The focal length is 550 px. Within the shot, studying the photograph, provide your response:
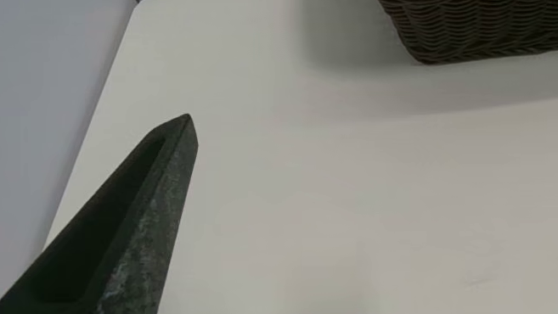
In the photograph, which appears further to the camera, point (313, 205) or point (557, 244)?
point (313, 205)

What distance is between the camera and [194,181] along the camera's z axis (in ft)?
1.275

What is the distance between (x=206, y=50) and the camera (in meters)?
0.478

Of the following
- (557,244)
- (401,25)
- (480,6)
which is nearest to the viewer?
(557,244)

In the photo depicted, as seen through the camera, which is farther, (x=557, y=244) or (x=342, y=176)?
(x=342, y=176)

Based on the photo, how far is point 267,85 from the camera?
1.414 ft

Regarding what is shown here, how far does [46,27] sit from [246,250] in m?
0.226

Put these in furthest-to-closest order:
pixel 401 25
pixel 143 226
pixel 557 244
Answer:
pixel 401 25, pixel 557 244, pixel 143 226

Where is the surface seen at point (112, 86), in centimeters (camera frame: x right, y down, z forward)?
(-13.6, -5.9, 47.7)

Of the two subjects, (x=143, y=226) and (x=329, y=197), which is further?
(x=329, y=197)

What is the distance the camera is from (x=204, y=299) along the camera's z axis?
1.081ft

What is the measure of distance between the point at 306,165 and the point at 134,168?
0.272 m

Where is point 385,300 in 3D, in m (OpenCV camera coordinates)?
(0.059, 0.079, 0.298)

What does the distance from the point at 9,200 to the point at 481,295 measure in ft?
0.954

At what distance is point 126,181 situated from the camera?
3.96 inches

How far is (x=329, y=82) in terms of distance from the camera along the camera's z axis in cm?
41.7

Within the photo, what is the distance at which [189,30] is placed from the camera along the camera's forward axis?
19.72 inches

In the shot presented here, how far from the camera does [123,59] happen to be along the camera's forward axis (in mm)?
497

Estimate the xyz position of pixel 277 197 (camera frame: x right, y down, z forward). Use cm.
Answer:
(0.0, 2.6, 36.2)

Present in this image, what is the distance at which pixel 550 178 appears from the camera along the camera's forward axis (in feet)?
1.037

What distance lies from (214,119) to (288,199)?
0.100 m

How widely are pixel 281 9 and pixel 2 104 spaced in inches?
9.26

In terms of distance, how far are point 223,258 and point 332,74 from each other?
0.166 meters
